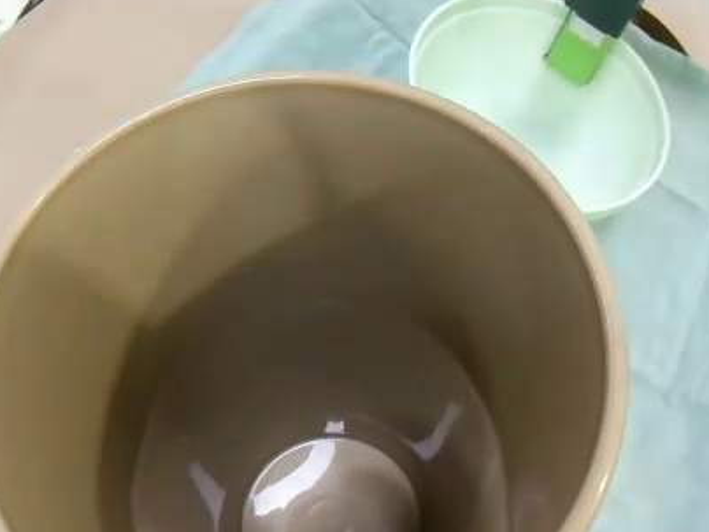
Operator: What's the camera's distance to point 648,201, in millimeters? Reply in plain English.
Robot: Point 648,201 is at a depth of 308 mm.
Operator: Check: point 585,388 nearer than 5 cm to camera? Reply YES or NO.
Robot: NO
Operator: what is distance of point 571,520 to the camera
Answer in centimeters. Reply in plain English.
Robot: Looking through the camera, point 571,520 is about 6.9 cm away.
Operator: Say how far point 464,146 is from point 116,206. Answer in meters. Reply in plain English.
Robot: Point 464,146 and point 116,206 are 0.061 m apart.
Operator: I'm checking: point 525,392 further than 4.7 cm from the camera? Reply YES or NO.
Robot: YES
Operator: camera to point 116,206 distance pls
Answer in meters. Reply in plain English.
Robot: Along the camera's viewing axis, point 116,206 is 0.108 m out.
